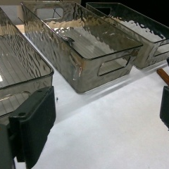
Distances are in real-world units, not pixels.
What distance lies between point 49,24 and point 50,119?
0.411m

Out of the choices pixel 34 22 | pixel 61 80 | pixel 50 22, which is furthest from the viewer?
pixel 50 22

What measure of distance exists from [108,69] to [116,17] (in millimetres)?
311

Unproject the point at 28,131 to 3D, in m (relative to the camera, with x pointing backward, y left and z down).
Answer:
(-0.065, 0.023, 0.019)

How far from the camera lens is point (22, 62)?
306 mm

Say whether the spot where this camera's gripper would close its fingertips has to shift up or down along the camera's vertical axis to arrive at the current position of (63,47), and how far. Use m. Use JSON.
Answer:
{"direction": "up", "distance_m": 0.070}

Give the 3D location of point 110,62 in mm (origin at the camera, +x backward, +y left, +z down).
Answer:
(-366, -63, -54)

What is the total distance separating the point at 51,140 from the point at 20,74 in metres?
0.145

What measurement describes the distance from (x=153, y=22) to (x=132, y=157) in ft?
1.357

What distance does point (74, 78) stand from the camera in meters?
0.269

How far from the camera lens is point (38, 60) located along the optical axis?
22.6 centimetres

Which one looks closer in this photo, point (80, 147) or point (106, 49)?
point (80, 147)

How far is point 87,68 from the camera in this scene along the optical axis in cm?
24.1

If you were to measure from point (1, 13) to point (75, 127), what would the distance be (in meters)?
0.276

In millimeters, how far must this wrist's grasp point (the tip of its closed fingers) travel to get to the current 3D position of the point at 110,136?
135

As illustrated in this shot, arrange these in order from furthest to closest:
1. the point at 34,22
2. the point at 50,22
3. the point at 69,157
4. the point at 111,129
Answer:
the point at 50,22
the point at 34,22
the point at 111,129
the point at 69,157

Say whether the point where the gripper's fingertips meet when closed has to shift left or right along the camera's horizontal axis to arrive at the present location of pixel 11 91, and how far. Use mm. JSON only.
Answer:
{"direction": "left", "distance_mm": 98}

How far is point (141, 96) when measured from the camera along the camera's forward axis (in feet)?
0.994

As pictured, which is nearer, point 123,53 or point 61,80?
point 123,53

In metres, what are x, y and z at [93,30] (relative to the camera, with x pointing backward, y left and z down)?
(-0.419, -0.025, -0.148)

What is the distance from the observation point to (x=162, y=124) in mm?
256

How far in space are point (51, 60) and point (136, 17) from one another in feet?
1.136

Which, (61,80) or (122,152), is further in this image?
(61,80)

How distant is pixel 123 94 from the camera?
297 millimetres

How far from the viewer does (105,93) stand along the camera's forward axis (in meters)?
0.293

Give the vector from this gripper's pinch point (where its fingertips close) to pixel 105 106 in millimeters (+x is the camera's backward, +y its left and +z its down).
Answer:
(-157, -18, 31)

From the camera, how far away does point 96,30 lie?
1.337 feet
